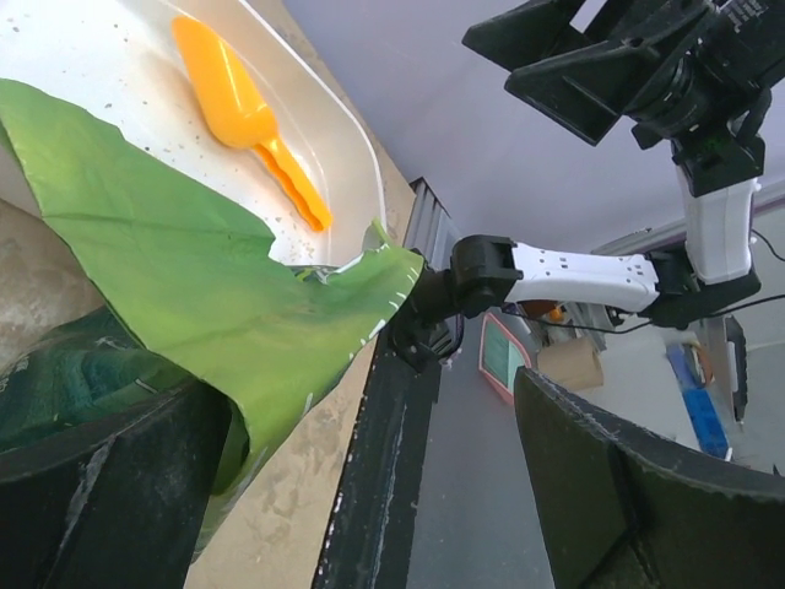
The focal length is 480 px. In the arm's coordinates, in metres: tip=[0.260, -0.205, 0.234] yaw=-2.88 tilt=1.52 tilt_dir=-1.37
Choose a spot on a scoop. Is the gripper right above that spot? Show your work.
Scoop: at (241, 119)
Going straight down, the gripper lands at: (59, 498)
Offset right in the image ≈ 0.004 m
Offset up in the image ≈ 0.318 m
Image right, in the arm's axes = (cos(yaw), sin(yaw)) = (cos(-2.88), sin(-2.88)) = (-0.966, -0.259)
Image up, in the arm's axes = (-sin(yaw), cos(yaw)) = (0.259, -0.966)
Move = offset right · image right + offset up · image up = 0.004 · (-0.966, -0.259) + 0.318 · (0.259, -0.966) = (0.078, -0.308) m
New position = tip + move = (0.260, -0.205) + (0.078, -0.308) = (0.338, -0.513) m
Distance to move = √(0.078² + (-0.308)²) = 0.318 m
Lined up (within 0.02 m)? 0.318 ≥ 0.02, so no
